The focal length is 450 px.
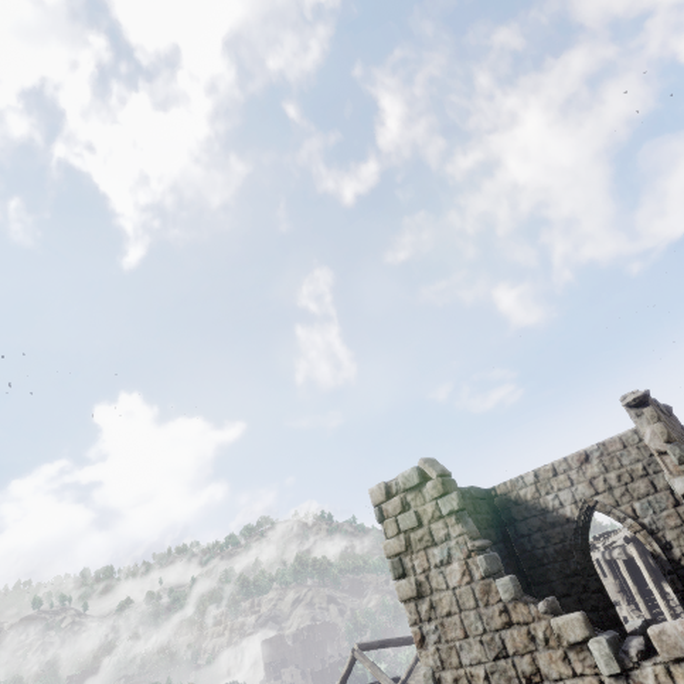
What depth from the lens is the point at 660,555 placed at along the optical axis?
11.6 m

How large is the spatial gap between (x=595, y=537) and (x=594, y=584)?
16549mm

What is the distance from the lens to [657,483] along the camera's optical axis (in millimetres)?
12030

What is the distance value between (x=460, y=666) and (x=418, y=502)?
9.82ft

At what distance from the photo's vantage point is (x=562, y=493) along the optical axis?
13451mm

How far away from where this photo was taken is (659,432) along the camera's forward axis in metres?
8.80

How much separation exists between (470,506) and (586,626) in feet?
19.1

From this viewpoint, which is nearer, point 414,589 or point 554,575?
point 414,589

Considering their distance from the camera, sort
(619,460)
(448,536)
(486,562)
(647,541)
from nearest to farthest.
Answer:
1. (486,562)
2. (448,536)
3. (647,541)
4. (619,460)

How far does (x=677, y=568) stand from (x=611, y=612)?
2.05 m

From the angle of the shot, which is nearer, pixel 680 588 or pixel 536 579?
pixel 680 588

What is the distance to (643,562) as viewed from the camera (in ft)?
71.0

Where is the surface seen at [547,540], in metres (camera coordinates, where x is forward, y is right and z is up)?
(13.44, 5.92, -5.77)

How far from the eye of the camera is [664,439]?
870 centimetres

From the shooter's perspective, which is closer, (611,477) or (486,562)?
(486,562)

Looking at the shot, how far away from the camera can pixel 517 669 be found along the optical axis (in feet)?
26.9

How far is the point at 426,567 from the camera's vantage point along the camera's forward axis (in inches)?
385

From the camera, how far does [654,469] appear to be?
12.1 metres

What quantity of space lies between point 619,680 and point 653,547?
574 centimetres

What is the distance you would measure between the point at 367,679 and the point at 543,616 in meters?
70.3

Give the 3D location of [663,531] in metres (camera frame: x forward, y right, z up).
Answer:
(11.73, 8.04, -4.79)

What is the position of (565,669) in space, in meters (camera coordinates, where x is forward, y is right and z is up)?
(7.74, 3.68, -5.41)

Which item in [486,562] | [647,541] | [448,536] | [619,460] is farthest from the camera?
[619,460]
